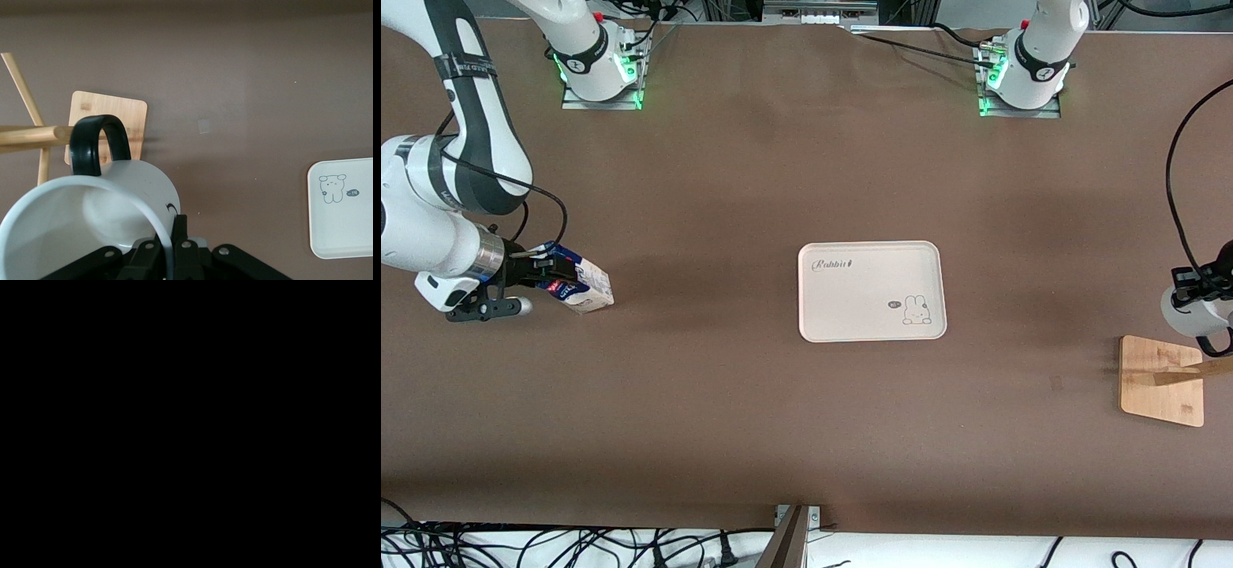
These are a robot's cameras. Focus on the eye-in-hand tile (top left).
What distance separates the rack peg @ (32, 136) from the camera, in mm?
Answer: It's about 163 mm away.
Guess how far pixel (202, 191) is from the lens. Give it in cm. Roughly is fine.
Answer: 50 cm, roughly.
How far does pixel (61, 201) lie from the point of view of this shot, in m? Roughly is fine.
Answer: About 0.16 m.
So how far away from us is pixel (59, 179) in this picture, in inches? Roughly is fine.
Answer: Close to 5 in.
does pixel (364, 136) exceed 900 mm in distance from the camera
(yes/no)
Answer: no
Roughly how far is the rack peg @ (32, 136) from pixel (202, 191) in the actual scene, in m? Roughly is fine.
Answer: It's about 0.38 m.
